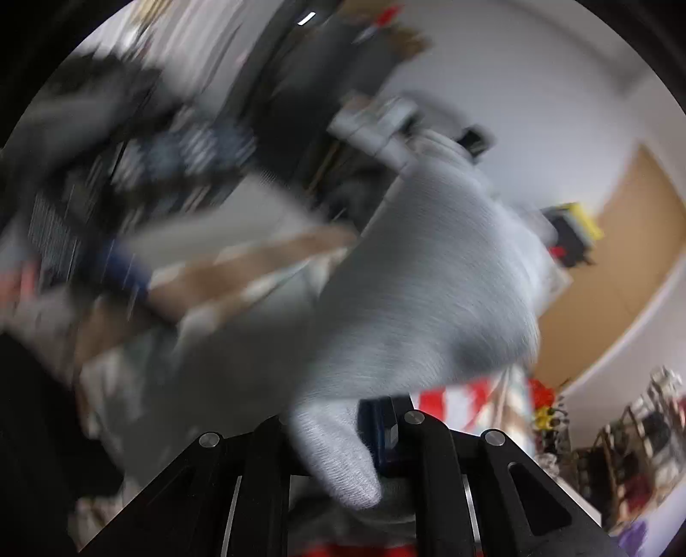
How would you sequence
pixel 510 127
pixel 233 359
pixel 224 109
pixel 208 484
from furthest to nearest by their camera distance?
pixel 224 109 > pixel 510 127 > pixel 233 359 > pixel 208 484

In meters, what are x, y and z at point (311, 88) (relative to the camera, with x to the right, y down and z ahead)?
(-0.258, -1.432, 1.384)

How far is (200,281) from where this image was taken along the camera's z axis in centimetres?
33.9

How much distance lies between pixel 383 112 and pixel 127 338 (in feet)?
5.37

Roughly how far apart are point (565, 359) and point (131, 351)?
8.428ft

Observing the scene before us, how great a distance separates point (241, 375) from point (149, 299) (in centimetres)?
15.8

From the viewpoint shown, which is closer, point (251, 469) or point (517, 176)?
point (251, 469)

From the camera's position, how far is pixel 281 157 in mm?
1701

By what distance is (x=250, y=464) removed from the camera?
2.38 inches

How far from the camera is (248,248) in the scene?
1.476 ft

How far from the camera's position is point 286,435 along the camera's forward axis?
7.6cm

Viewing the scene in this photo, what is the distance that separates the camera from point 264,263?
443mm

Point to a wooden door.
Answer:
(621,266)

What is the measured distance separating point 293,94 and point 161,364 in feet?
6.43

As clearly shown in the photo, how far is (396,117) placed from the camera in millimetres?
1295

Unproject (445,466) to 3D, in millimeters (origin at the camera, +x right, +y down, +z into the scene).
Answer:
(27, 47, 59)

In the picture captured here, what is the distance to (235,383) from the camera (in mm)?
281
